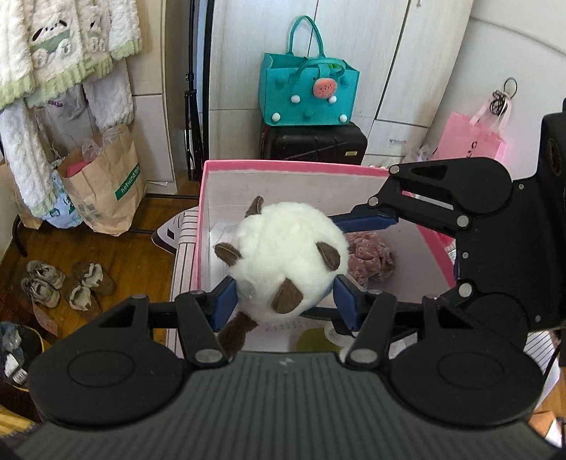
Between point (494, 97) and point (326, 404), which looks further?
point (494, 97)

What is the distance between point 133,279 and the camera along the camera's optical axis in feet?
2.970

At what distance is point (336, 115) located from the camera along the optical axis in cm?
80.3

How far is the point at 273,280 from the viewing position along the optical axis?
0.144 metres

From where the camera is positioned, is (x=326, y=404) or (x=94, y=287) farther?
(x=94, y=287)

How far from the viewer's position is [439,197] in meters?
0.143

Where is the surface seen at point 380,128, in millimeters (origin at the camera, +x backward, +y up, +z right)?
(-1081, 403, 430)

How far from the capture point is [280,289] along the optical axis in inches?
5.61

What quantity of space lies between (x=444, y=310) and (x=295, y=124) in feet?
2.591

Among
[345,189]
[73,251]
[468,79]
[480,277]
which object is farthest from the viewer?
[73,251]

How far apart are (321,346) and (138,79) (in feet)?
3.454

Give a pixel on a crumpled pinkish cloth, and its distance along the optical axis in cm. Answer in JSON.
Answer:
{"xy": [371, 258], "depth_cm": 24.9}

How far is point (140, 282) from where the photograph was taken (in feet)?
2.964

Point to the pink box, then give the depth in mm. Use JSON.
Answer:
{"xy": [294, 165], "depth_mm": 253}

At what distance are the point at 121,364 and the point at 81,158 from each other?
3.244ft

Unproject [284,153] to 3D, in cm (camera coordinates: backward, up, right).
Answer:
(-80.9, 20.3, 0.1)

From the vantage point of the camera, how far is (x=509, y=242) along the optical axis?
99 millimetres

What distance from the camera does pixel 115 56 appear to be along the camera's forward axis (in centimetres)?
57.4

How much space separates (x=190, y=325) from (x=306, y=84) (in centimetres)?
75.4
